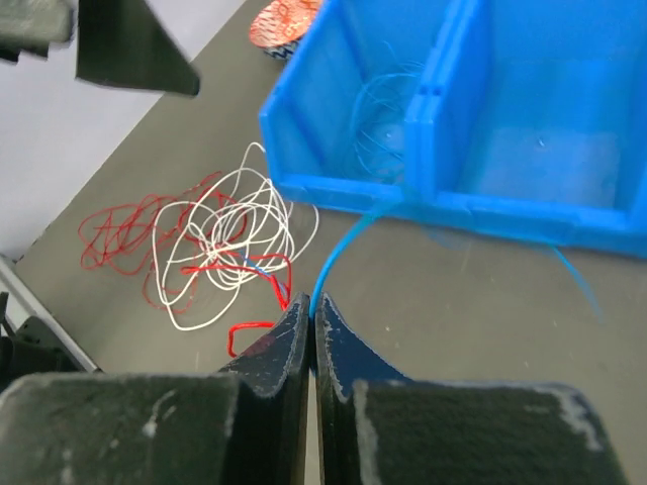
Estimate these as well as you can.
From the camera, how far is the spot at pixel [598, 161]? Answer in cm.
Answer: 33.8
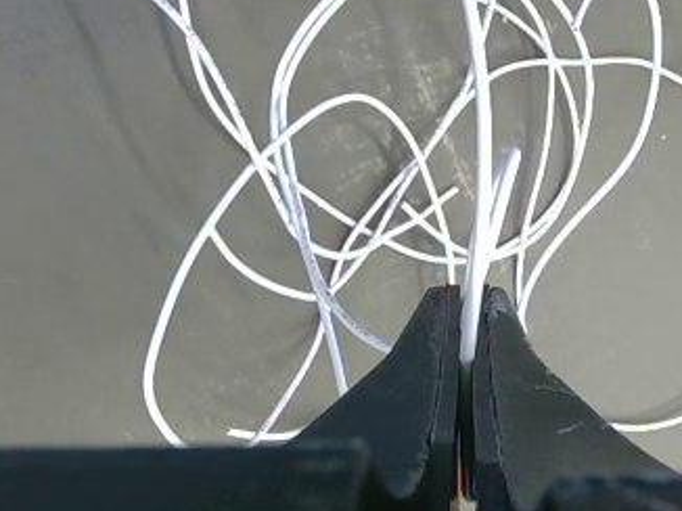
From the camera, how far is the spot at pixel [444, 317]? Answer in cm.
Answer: 12.5
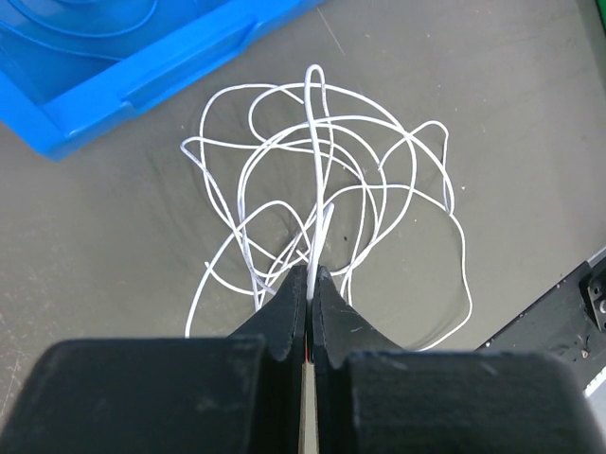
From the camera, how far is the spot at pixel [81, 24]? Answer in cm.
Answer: 19.1
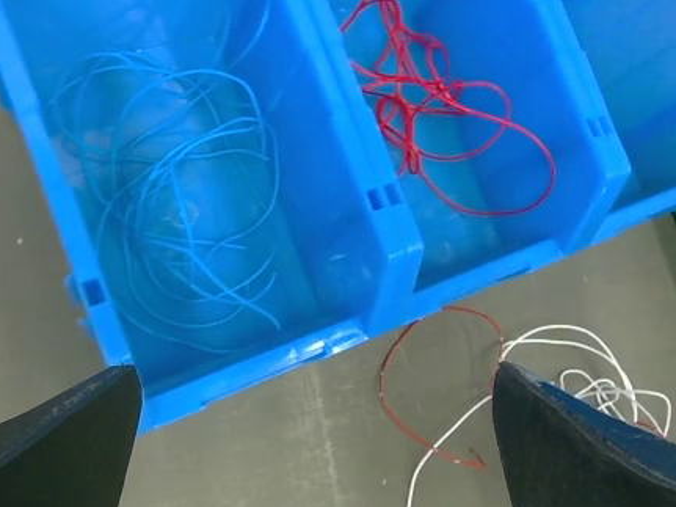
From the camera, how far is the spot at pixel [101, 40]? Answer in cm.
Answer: 36.6
